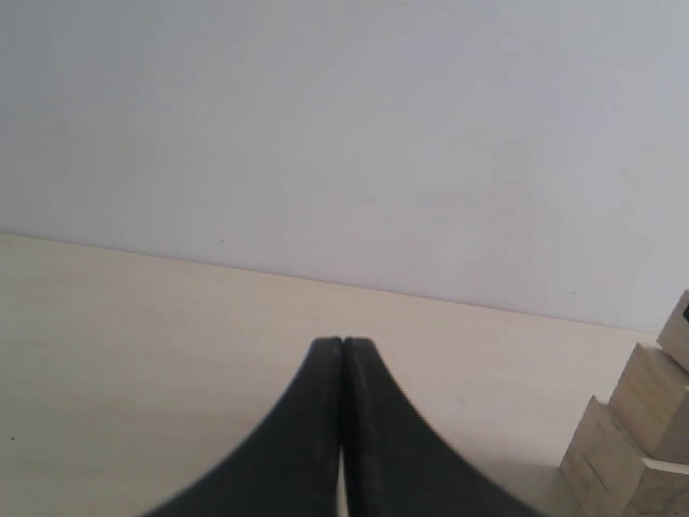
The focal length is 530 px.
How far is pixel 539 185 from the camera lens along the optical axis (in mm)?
705

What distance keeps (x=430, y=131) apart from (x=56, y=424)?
49.8 cm

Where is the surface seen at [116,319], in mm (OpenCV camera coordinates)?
(-232, 87, 547)

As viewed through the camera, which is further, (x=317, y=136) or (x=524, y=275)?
(x=524, y=275)

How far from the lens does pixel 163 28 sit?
0.595 m

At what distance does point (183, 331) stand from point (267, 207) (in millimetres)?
203

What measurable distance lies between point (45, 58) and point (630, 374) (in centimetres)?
66.0

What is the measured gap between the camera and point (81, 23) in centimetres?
58.6

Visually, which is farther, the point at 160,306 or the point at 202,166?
the point at 202,166

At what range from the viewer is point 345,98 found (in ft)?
2.099

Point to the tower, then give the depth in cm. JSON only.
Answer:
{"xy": [635, 432], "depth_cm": 40.2}

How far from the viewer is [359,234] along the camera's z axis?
0.711 metres

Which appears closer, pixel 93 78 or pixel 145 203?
pixel 93 78

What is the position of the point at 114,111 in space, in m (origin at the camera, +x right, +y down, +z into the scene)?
(-0.267, -0.144, 0.626)

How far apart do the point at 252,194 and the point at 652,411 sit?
48.2 centimetres

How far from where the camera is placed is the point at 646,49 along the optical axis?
0.645 meters

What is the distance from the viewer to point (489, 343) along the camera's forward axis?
66.6 centimetres

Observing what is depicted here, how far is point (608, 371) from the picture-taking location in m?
0.664
